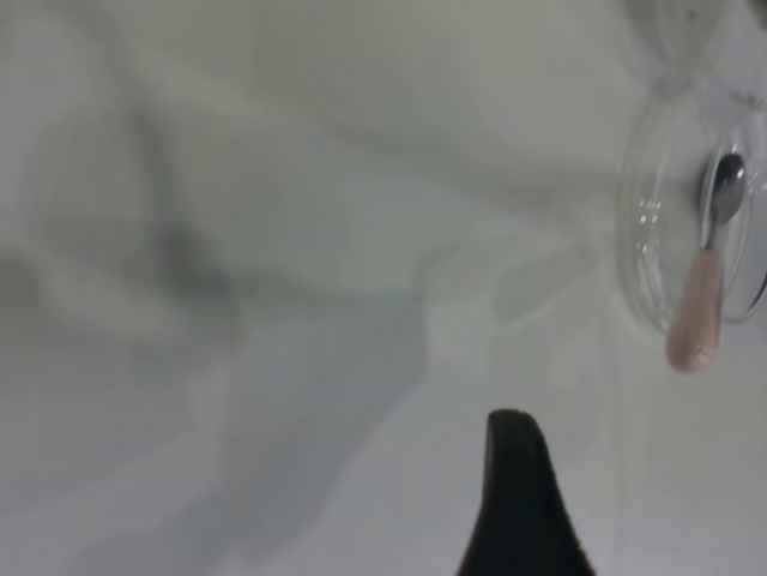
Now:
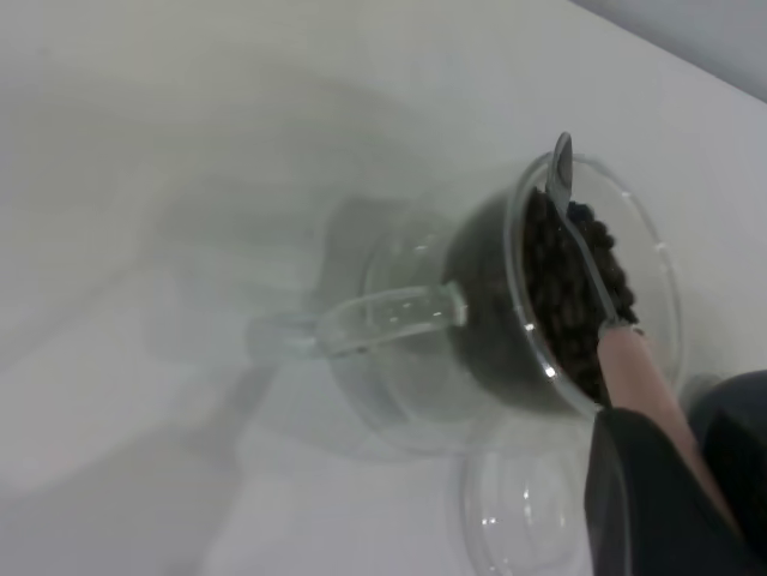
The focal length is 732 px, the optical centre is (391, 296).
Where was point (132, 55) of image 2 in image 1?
out of view
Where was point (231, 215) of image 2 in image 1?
out of view
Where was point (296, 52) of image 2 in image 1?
out of view
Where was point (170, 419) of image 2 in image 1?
out of view
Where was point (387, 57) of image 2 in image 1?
out of view
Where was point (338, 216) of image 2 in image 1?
out of view
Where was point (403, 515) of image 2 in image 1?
[592, 112]
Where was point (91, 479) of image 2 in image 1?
out of view
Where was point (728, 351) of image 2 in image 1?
out of view
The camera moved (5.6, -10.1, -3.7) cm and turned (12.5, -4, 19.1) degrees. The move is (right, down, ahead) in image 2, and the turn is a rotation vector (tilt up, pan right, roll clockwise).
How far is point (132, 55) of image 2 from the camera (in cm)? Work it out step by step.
In image 1: out of view, so can't triangulate
Estimated depth ≈ 23.5 cm
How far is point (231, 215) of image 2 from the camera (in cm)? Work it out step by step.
In image 1: out of view, so can't triangulate
Estimated depth ≈ 24.2 cm
